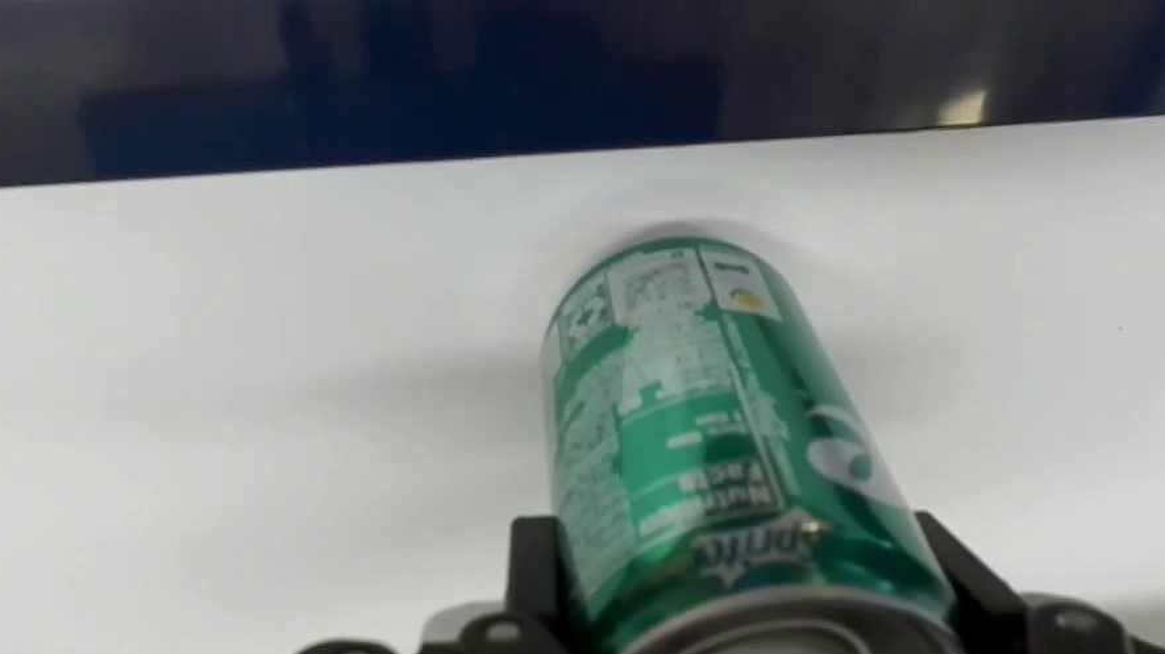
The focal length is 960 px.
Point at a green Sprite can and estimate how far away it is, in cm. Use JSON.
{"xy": [764, 596], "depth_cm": 12.4}
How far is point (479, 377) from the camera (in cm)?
23.7
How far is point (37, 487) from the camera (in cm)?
24.8
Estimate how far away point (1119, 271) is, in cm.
24.3
